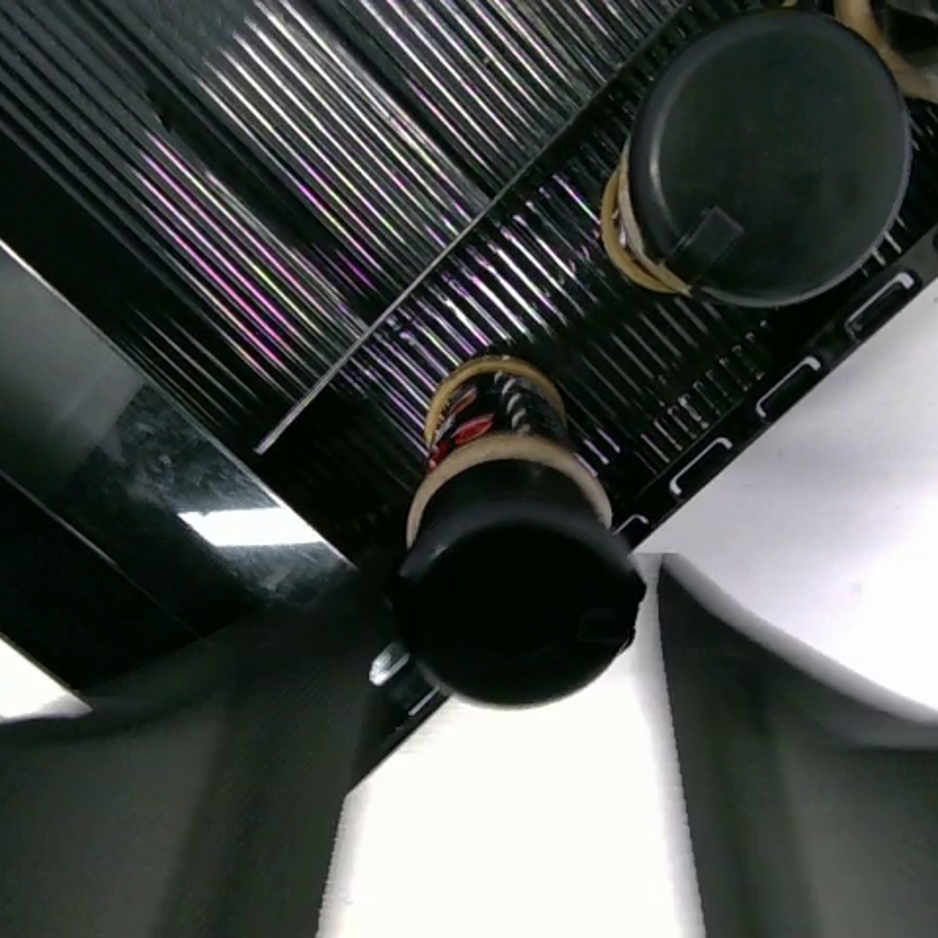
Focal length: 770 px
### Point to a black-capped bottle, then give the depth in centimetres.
(511,577), 12.4 centimetres

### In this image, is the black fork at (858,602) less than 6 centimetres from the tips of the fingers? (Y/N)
can't see any black fork

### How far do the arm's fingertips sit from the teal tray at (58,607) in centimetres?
teal tray not found

